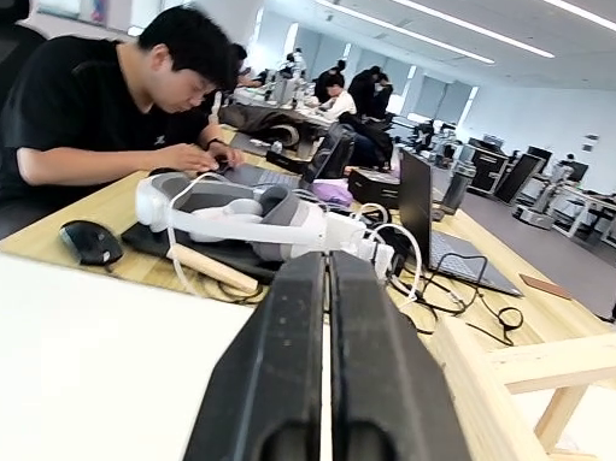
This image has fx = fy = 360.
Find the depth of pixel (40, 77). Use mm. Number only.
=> 841
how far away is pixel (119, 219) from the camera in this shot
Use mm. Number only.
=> 650
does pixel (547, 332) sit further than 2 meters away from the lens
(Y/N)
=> N
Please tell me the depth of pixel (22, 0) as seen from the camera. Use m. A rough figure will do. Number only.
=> 1.15
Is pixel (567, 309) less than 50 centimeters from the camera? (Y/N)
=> N
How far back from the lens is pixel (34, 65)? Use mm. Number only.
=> 855
